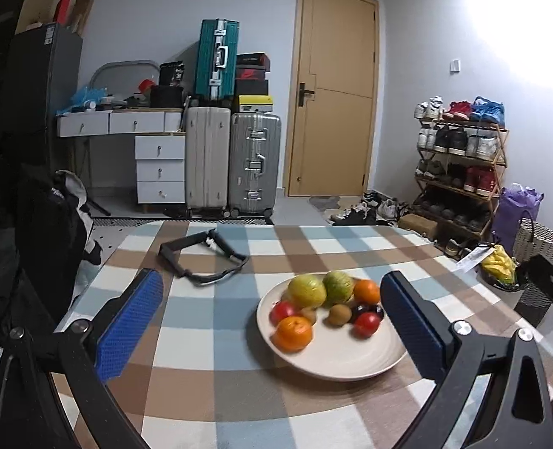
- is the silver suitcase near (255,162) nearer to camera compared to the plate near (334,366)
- no
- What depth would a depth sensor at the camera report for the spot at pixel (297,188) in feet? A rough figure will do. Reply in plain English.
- Maybe 8 feet.
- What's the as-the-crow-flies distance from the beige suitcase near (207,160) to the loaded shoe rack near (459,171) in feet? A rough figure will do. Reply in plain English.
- About 6 feet apart.
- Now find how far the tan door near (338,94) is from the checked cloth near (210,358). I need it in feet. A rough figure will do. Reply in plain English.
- That's roughly 8 feet.
